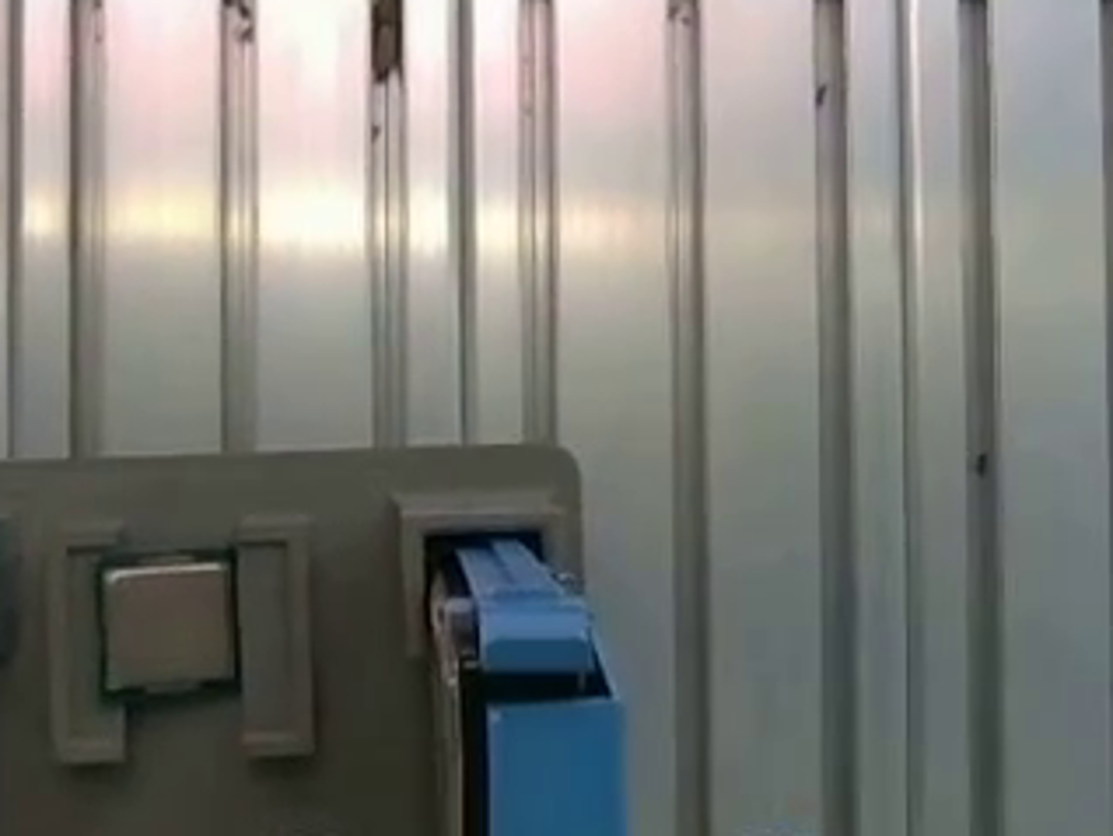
So in this shot, is the disk right or left of the grey plastic stand at [351, 508]?
right
Check this for me: is the small square silver chip narrower than 18 mm?
no
depth check: moving the small square silver chip to the disk, does it go closer to the camera or farther from it?
closer
With the gripper camera fixed, should the small square silver chip be shifted right or left to centre it horizontally?
right
In this photo, would you say the grey plastic stand at [351, 508] is down or up from the disk?
up
